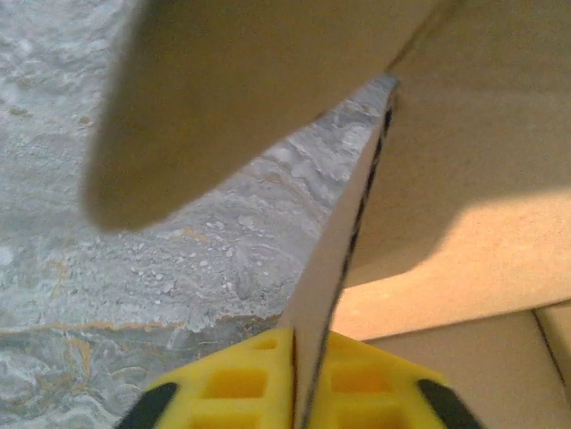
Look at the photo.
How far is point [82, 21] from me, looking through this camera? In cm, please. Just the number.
22.5
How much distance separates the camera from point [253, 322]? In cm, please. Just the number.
19.6
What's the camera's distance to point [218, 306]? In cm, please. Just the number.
19.4
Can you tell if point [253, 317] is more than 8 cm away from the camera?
yes
